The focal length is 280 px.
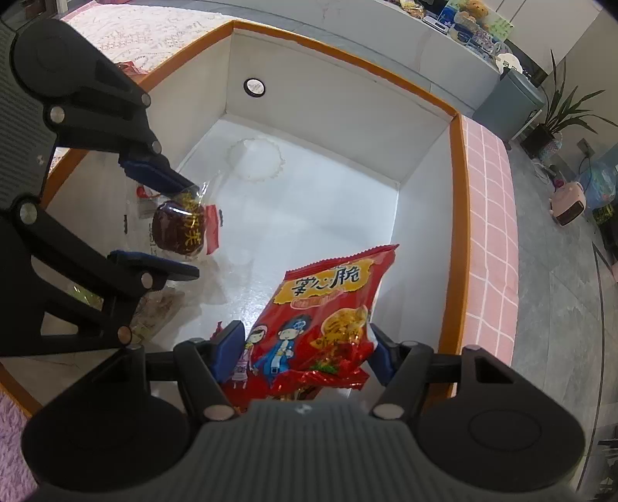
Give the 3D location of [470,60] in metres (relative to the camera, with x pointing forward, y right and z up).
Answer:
(1.048, 0.856, 1.035)

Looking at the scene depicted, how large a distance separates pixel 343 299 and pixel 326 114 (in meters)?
0.194

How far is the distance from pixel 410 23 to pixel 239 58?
4.707 ft

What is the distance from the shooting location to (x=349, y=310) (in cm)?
12.5

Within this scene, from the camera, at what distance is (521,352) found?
0.786 m

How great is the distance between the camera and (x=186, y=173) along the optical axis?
24.5cm

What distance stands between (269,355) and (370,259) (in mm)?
65

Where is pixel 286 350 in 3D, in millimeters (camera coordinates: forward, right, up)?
(123, -8, -39)

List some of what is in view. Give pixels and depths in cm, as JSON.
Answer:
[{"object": "red bag", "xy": [328, 309], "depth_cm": 13.0}]

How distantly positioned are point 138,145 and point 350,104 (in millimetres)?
186

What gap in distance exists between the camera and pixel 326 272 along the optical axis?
146 mm

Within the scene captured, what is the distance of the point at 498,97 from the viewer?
40.92 inches

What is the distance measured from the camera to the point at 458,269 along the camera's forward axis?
0.470 ft

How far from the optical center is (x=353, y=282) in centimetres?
13.4

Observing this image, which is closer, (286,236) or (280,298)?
(280,298)

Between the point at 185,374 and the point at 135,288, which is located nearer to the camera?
the point at 185,374

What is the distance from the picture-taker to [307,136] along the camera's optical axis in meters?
0.280
